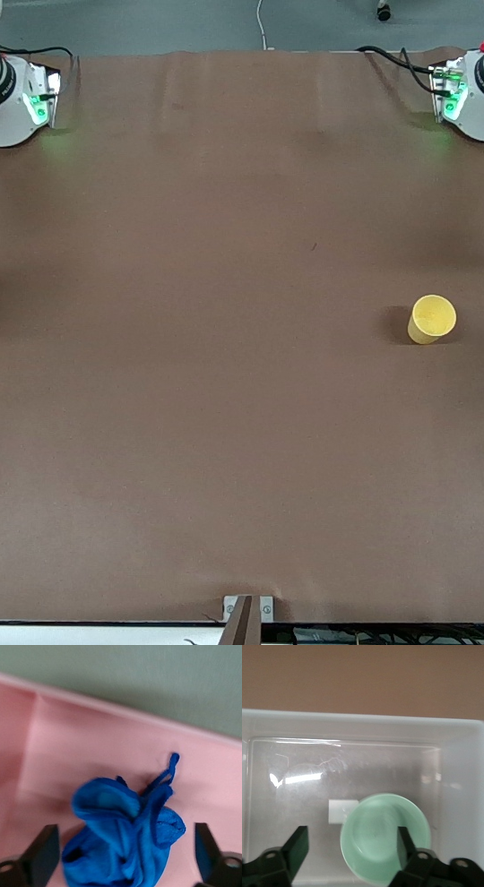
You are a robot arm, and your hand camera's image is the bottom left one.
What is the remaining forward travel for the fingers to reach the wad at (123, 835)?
3.5 centimeters

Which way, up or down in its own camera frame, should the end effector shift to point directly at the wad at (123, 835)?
down

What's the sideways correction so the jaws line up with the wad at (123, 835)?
left 0.4 centimeters

